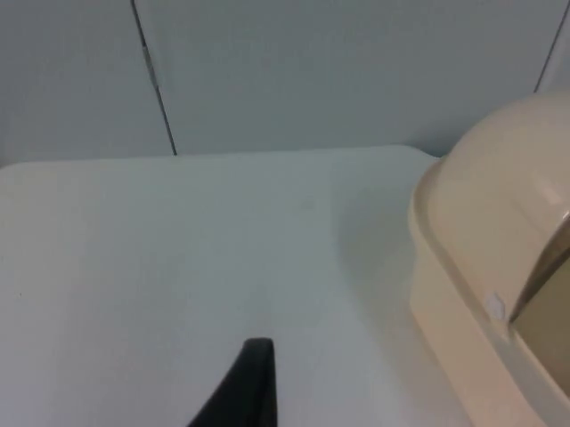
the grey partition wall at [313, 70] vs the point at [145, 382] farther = grey partition wall at [313, 70]
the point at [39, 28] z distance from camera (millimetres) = 506
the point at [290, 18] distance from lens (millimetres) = 511
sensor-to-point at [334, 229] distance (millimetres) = 573
